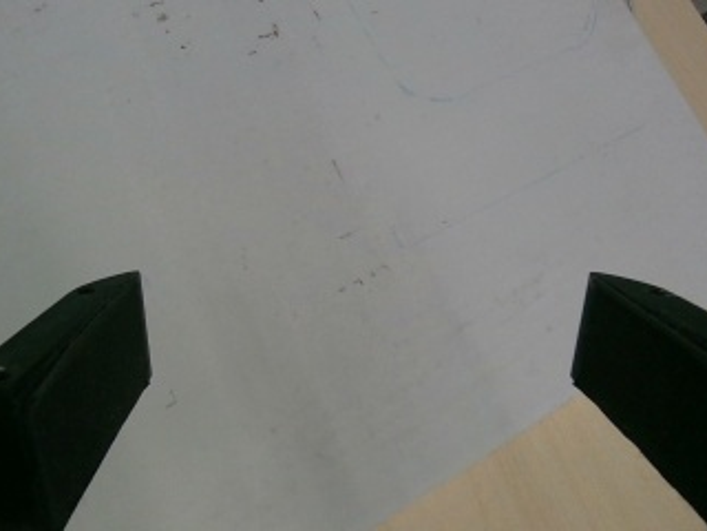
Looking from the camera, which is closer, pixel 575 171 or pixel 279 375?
pixel 279 375

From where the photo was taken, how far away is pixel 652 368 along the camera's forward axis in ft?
0.263

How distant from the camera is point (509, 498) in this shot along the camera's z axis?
0.279m

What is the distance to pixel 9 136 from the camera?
0.241 m

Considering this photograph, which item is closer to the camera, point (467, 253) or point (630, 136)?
point (467, 253)

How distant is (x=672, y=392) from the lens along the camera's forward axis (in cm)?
7.7

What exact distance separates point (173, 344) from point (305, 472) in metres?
0.095

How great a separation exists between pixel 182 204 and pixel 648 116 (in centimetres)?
32.3

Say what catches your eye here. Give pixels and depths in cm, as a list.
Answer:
- sheet (290, 167): 27.7 cm

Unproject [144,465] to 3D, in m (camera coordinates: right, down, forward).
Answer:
(-0.102, 0.098, 0.225)

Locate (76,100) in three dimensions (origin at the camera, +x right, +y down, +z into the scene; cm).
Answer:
(-15.5, -9.2, 25.4)

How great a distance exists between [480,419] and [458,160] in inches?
6.10

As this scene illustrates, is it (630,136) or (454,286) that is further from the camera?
(630,136)

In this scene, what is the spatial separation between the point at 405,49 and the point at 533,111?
9.5cm

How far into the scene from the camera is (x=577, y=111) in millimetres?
338

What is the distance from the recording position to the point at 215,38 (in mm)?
282

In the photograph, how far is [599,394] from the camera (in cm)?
9.4

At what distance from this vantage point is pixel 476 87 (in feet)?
1.055
